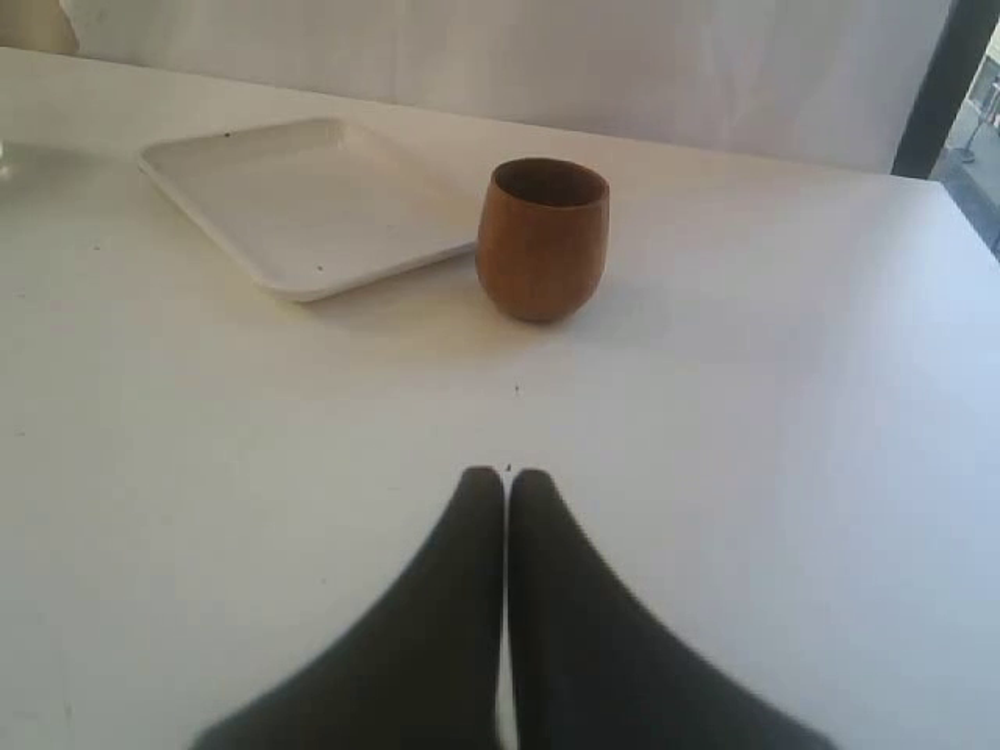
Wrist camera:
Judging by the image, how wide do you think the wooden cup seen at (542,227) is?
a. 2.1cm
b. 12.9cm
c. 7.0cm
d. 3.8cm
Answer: c. 7.0cm
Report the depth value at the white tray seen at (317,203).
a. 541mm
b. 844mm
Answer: a. 541mm
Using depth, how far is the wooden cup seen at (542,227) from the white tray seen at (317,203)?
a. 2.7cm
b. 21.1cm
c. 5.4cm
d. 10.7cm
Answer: b. 21.1cm
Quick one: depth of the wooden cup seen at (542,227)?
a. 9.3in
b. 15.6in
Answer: b. 15.6in
